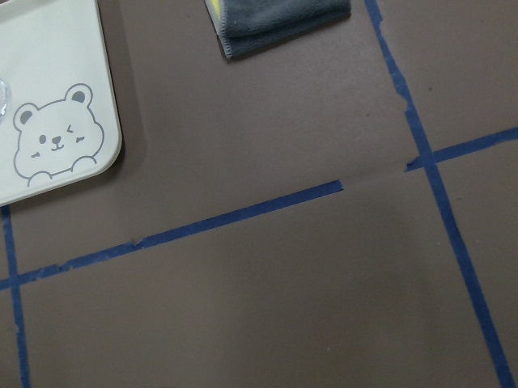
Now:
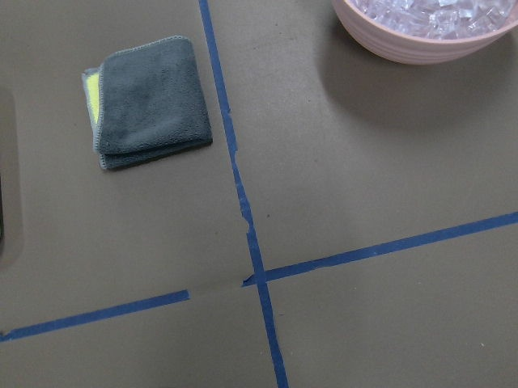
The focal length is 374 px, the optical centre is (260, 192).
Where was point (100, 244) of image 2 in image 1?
[232, 139]
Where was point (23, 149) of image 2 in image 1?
[133, 49]
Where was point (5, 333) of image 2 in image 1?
[136, 242]
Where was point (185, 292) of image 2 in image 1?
[337, 182]
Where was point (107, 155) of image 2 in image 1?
[232, 39]
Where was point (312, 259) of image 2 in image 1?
[491, 134]
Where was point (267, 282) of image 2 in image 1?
[437, 164]
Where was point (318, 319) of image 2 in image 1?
[507, 201]
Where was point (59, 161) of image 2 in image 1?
[175, 56]
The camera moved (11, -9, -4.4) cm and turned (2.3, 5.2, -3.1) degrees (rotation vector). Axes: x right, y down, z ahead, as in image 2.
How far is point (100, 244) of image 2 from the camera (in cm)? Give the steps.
Match in image 1: (232, 139)
Lens distortion: small
Without the rotation = (232, 139) rotated by (-2.3, -5.2, 3.1) degrees = (200, 151)
Parallax in x = 200 - 100 = 100 px
Pixels from centre = 200 - 260 = -60 px
Depth = (focal length * move right - pixels from centre * move ahead) / parallax = (374 * 11 - (-60) * (-4.4)) / 100 = (4114 - 264) / 100 = 3850 / 100 = 38.5 cm
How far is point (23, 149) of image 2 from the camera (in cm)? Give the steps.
Match in image 1: (133, 49)
Lens distortion: small
Without the rotation = (133, 49) rotated by (-2.3, -5.2, 3.1) degrees = (104, 54)
Parallax in y = 54 - 149 = -95 px
Pixels from centre = 54 - 192 = -138 px
Depth = (focal length * move down - pixels from centre * move ahead) / parallax = (374 * (-9) - (-138) * (-4.4)) / (-95) = (-3366 - 607.2) / (-95) = -3973.2 / (-95) = 41.8 cm
